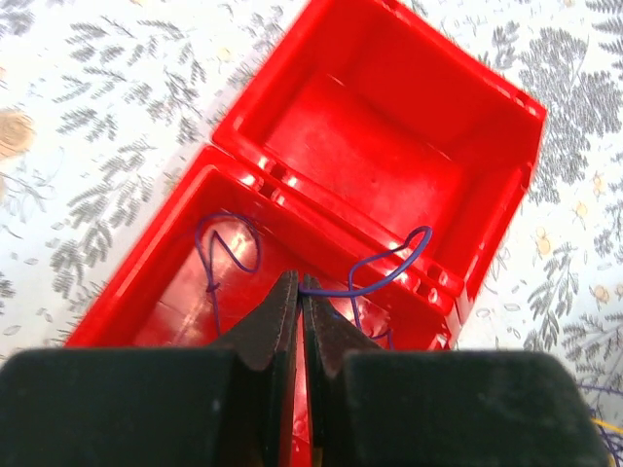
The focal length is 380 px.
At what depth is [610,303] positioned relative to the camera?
0.973 ft

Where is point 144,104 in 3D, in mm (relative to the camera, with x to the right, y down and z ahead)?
(-102, -85, 243)

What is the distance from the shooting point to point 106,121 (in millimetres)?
238

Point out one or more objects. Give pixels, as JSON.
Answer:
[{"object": "thin purple cable", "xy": [389, 268]}]

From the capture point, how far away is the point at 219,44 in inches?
10.14

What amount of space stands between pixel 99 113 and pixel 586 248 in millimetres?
367

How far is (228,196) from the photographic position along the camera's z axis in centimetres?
19.7

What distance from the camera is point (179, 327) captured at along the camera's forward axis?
23.1cm

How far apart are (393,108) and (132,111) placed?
0.17 metres

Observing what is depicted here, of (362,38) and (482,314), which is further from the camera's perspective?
(482,314)

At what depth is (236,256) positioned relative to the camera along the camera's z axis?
0.24 m

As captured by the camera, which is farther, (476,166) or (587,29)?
(587,29)

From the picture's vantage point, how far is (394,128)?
0.28 meters

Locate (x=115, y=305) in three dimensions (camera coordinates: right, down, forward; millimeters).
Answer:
(-78, 29, 157)

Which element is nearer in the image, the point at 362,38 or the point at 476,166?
the point at 362,38

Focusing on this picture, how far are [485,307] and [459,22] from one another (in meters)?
0.22

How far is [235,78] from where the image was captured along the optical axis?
0.26 meters

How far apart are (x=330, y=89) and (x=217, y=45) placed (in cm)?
8.2
